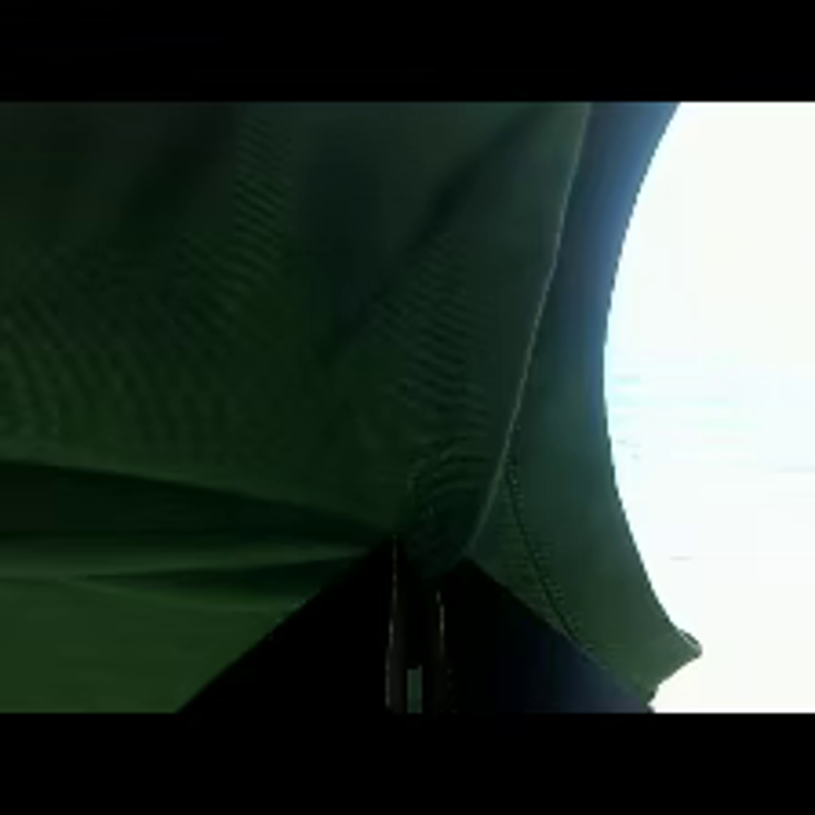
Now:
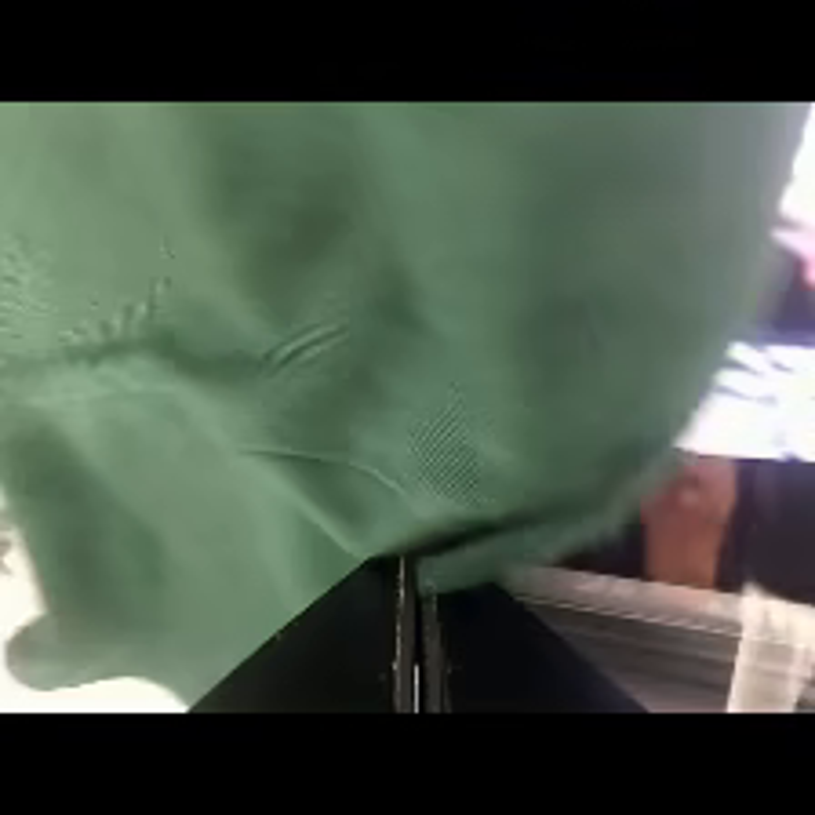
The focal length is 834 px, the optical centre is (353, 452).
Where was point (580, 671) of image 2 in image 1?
on the gripper
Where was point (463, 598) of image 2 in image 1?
on the gripper
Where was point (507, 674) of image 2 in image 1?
on the gripper
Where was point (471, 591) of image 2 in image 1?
on the gripper
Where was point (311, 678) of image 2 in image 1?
on the gripper
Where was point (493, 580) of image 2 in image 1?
on the gripper
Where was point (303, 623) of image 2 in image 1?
on the gripper
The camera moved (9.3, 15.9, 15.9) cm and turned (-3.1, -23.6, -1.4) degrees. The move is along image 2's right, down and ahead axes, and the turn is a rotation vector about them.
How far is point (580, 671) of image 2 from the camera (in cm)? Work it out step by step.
Match in image 1: it moves with the camera, so can't triangulate
Estimated depth ≈ 11.4 cm
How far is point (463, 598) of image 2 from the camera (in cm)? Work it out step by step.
Match in image 1: it moves with the camera, so can't triangulate
Estimated depth ≈ 14.0 cm
